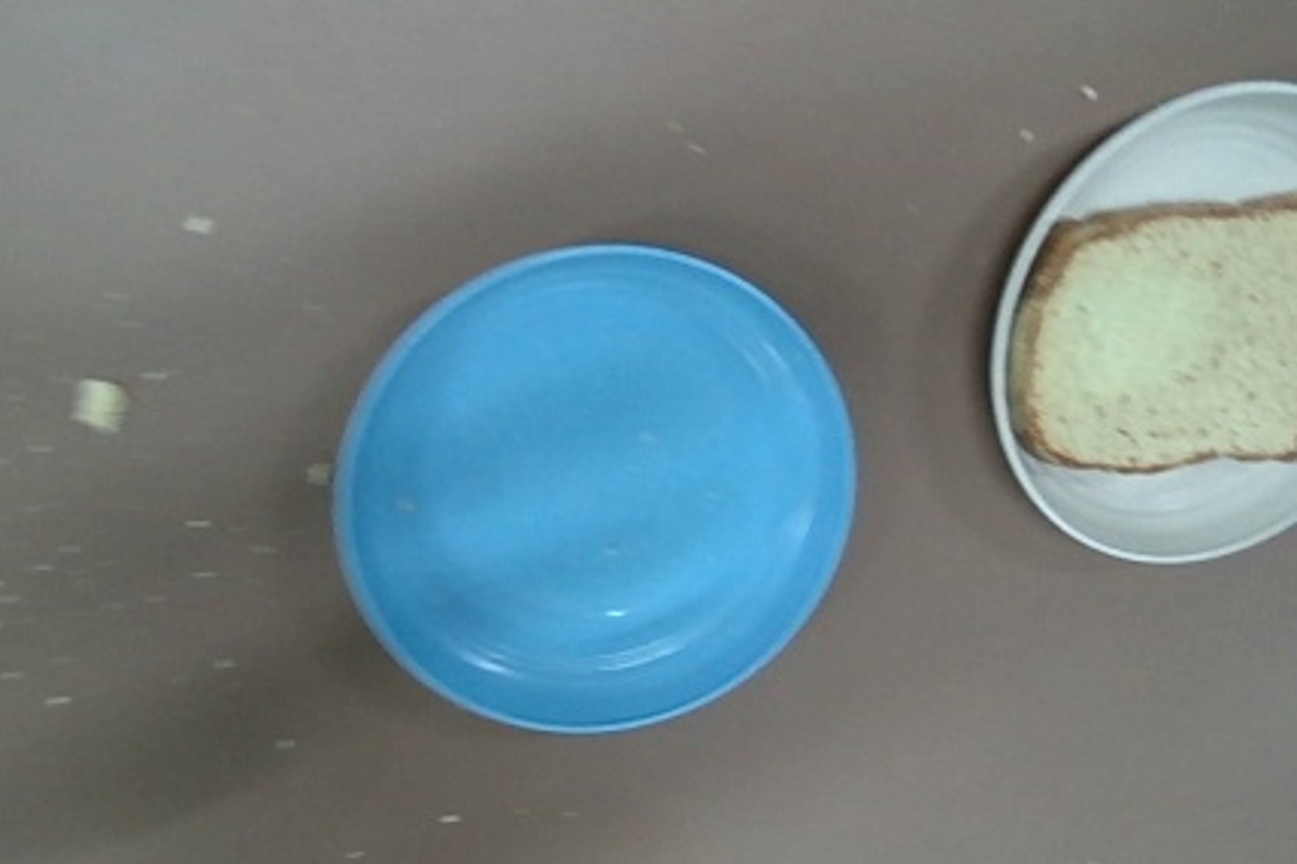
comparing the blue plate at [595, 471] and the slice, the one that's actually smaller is the slice.
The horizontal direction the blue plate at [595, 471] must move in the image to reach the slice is right.
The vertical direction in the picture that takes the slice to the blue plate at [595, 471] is down.
